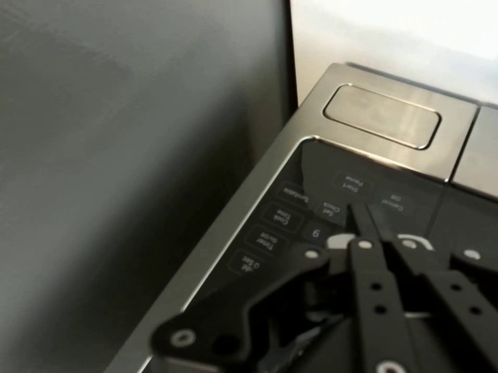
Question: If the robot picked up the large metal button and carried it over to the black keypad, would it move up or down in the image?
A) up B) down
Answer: B)

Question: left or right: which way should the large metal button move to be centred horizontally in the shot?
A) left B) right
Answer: A)

